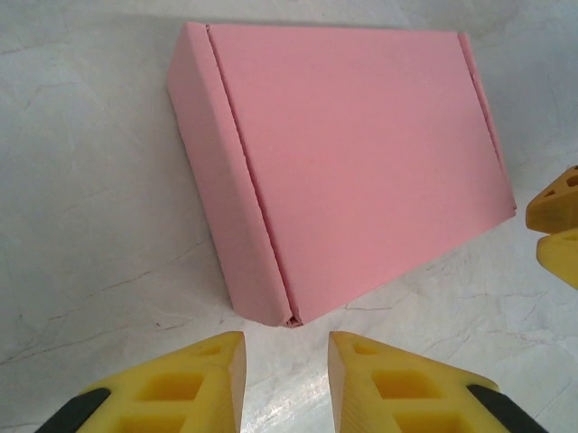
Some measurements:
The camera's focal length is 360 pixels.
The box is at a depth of 13.2 cm.
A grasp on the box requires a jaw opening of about 9.9 cm.
